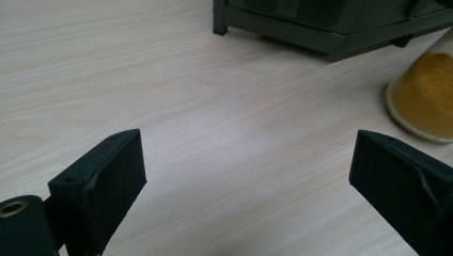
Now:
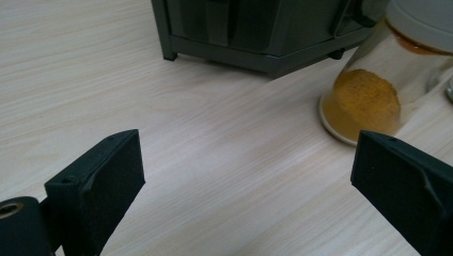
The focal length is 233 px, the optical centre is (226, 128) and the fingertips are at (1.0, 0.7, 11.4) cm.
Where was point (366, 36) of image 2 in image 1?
[443, 22]
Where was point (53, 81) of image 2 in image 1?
[100, 46]
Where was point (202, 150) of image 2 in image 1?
[255, 130]
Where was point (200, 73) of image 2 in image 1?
[252, 49]
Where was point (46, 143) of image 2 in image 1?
[93, 107]
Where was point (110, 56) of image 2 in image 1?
[158, 25]
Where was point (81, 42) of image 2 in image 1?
[128, 10]
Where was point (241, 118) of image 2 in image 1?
[299, 100]
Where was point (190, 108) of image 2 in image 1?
[243, 84]
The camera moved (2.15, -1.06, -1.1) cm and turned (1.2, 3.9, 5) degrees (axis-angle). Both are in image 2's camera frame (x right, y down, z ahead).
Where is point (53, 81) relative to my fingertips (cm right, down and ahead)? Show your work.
In image 1: (100, 46)
Lens distortion: small
With the camera's turn undone = (100, 46) rotated by (-1.2, -3.9, -5) degrees = (73, 61)
Parallax in x = 73 - 53 = 20 px
Pixels from centre = 73 - 226 = -153 px
Depth = (focal length * move right - pixels from centre * move ahead) / parallax = (233 * 2.15 - (-153) * (-1.1)) / 20 = (500.95 - 168.3) / 20 = 332.65 / 20 = 16.6 cm
Right of the camera ~ -12.5 cm
Down from the camera ~ -3.4 cm
From the fingertips = (right, down, depth) - fingertips = (-12.5, -3.4, 16.6) - (1.0, 0.7, 11.4) = (-13.5, -4.1, 5.2) cm
Between the fingers? no
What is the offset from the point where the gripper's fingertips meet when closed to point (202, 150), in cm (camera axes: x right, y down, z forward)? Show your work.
In image 1: (255, 130)
Lens distortion: small
With the camera's turn undone = (255, 130) rotated by (-1.2, -3.9, -5) degrees = (239, 133)
Parallax in x = 239 - 202 = 37 px
Pixels from centre = 239 - 226 = 13 px
Depth = (focal length * move right - pixels from centre * move ahead) / parallax = (233 * 2.15 - 13 * (-1.1)) / 37 = (500.95 - (-14.3)) / 37 = 515.25 / 37 = 13.9 cm
Right of the camera = (x - centre x) * depth / focal length = (202 - 226) * 13.9 / 233 = -1.4 cm
Down from the camera = (y - centre y) * depth / focal length = (150 - 128) * 13.9 / 233 = 1.3 cm
From the fingertips = (right, down, depth) - fingertips = (-1.4, 1.3, 13.9) - (1.0, 0.7, 11.4) = (-2.4, 0.6, 2.5) cm
Between the fingers? no
